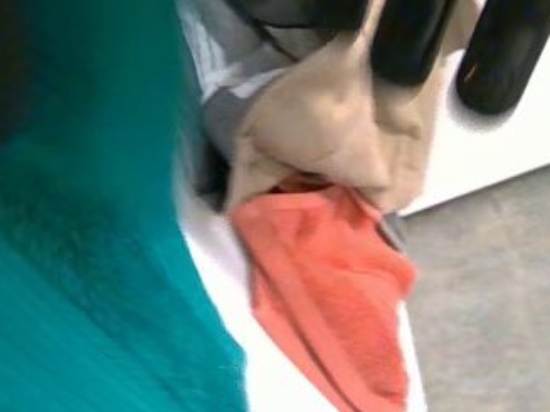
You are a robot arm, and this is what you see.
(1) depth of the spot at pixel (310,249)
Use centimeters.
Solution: 42.0
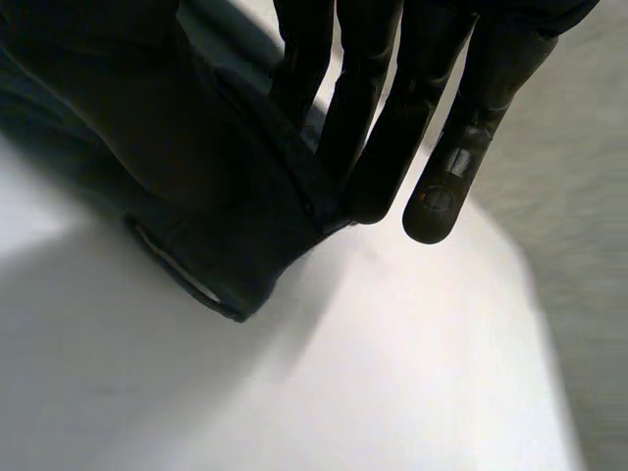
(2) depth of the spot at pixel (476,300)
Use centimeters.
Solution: 36.6
